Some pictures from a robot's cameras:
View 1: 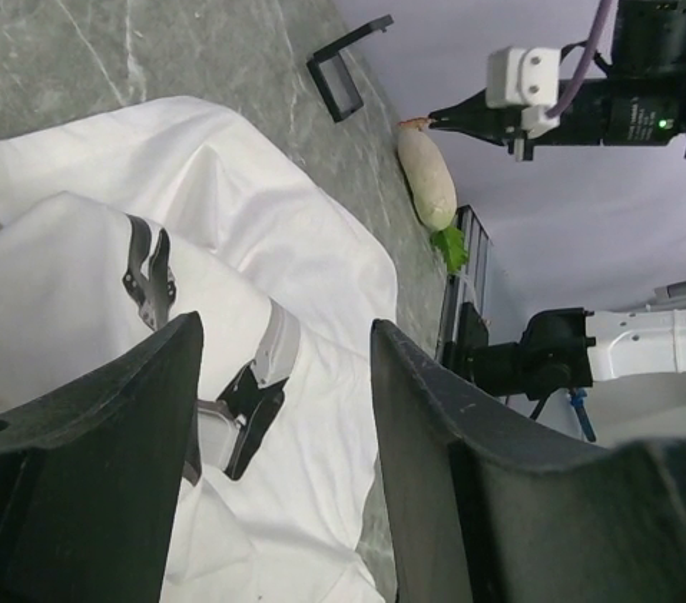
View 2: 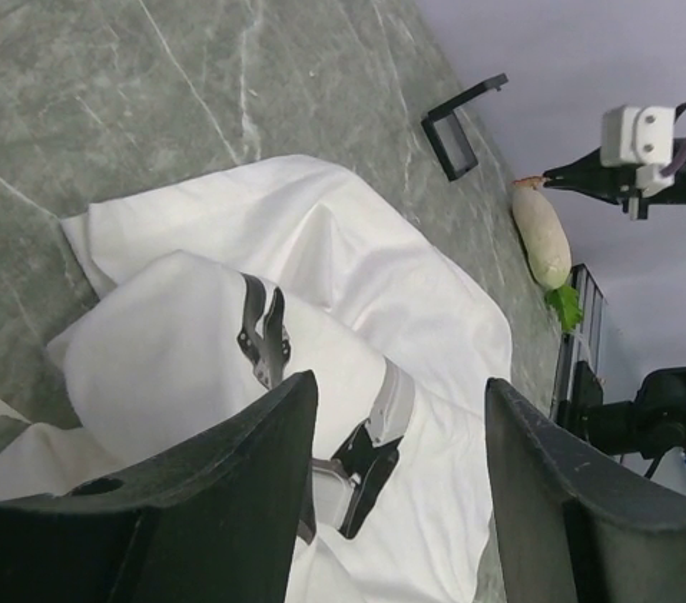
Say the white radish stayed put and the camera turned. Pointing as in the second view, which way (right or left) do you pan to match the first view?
Right
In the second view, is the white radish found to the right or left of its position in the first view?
Right
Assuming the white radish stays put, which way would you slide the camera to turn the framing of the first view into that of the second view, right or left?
Left
